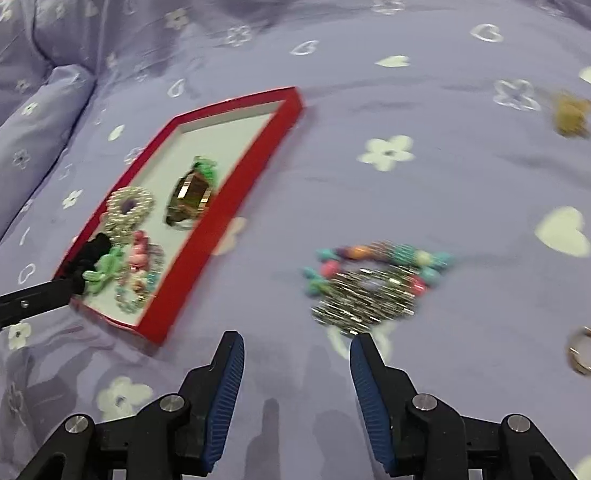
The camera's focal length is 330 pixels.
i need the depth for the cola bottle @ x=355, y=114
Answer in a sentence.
The camera can't see the cola bottle from here.
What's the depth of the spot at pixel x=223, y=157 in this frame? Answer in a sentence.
Judging by eye, the spot at pixel x=223, y=157 is 345 mm from the camera.
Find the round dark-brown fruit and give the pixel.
I'd need a view that shows the round dark-brown fruit, and this one doesn't.
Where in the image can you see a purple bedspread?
x=394, y=22
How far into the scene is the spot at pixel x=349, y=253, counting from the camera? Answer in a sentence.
From the viewpoint of this photo, the spot at pixel x=349, y=253 is 197 mm away.
